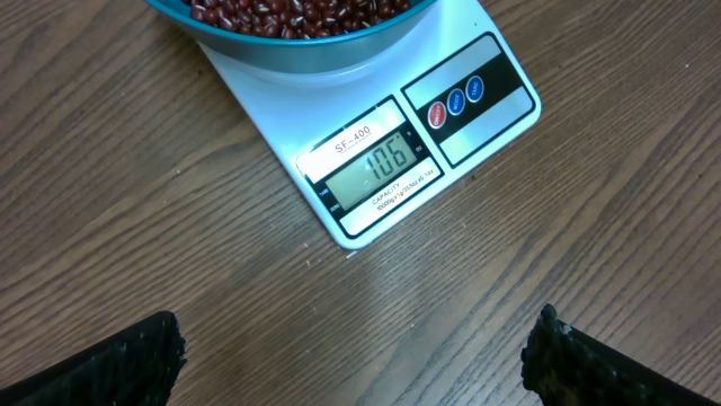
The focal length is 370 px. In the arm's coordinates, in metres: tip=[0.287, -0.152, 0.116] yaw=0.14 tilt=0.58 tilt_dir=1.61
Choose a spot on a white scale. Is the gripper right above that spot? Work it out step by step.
White scale: at (379, 129)
Spot straight below the gripper: (345, 284)
Offset right in the picture ~ 0.017 m
Offset up in the picture ~ 0.090 m
Picture right, in the arm's axes = (cos(yaw), sin(yaw)) = (cos(0.14), sin(0.14)) = (0.990, 0.140)
Picture up, in the arm's axes = (-sin(yaw), cos(yaw)) = (-0.140, 0.990)
Move = offset right * picture right + offset up * picture up = 0.017 * (0.990, 0.140) + 0.090 * (-0.140, 0.990) = (0.004, 0.091) m
Goal = tip + move = (0.287, -0.152) + (0.004, 0.091) = (0.291, -0.061) m
Distance to move = sqrt(0.004**2 + 0.091**2) = 0.091 m
Lined up (within 0.02 m)? 0.091 >= 0.02, so no
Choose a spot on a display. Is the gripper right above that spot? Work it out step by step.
Display: at (379, 165)
Spot straight below the gripper: (345, 284)
Offset right in the picture ~ 0.017 m
Offset up in the picture ~ 0.069 m
Picture right, in the arm's axes = (cos(yaw), sin(yaw)) = (cos(0.14), sin(0.14)) = (0.990, 0.140)
Picture up, in the arm's axes = (-sin(yaw), cos(yaw)) = (-0.140, 0.990)
Move = offset right * picture right + offset up * picture up = 0.017 * (0.990, 0.140) + 0.069 * (-0.140, 0.990) = (0.007, 0.071) m
Goal = tip + move = (0.287, -0.152) + (0.007, 0.071) = (0.294, -0.081) m
Distance to move = sqrt(0.007**2 + 0.071**2) = 0.071 m
Lined up (within 0.02 m)? 0.071 >= 0.02, so no
